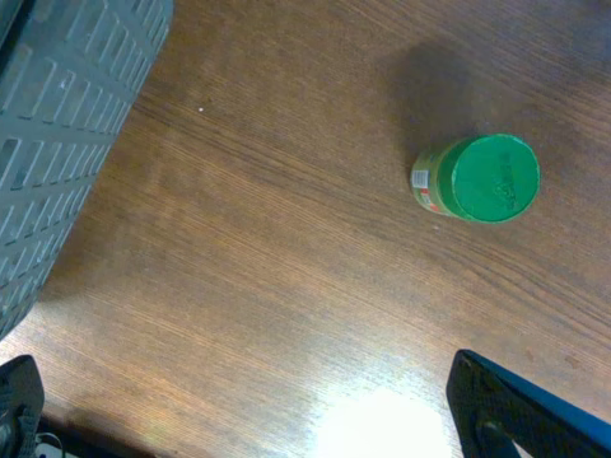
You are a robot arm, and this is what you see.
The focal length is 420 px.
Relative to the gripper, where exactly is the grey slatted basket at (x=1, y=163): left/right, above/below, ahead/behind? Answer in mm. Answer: Left 110 millimetres, up 18 millimetres, forward 106 millimetres.
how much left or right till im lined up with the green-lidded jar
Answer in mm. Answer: Right 166 millimetres.
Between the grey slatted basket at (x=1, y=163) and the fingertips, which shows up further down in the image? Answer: The fingertips.
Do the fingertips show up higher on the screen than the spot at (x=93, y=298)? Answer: No.
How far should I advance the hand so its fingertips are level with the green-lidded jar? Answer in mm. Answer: Around 220 millimetres.
